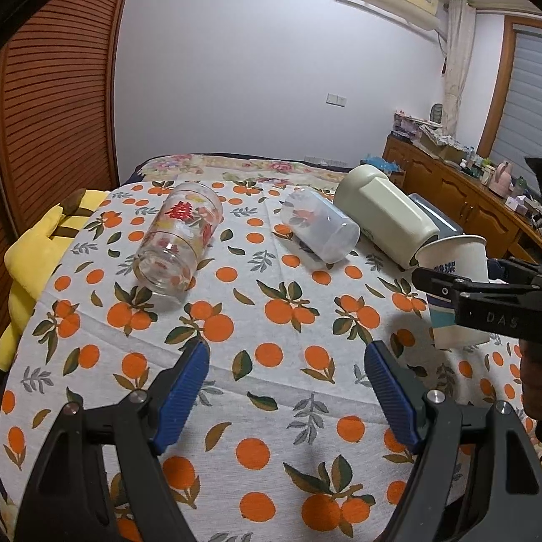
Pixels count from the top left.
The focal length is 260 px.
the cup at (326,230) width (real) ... 0.05 meters
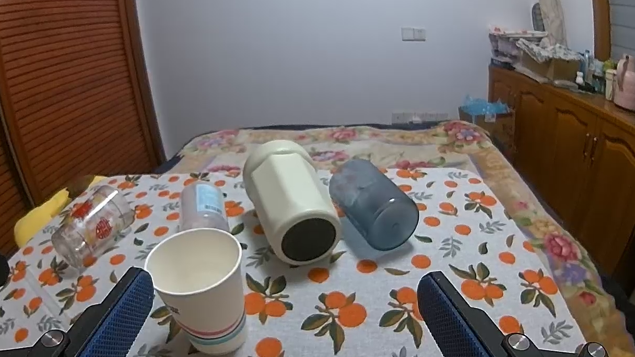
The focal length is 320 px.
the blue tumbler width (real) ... 0.06 meters
